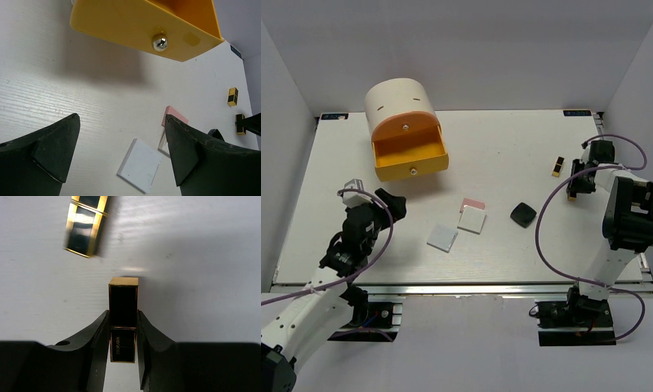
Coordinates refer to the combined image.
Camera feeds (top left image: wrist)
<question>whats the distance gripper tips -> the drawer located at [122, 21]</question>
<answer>11.4 cm.</answer>
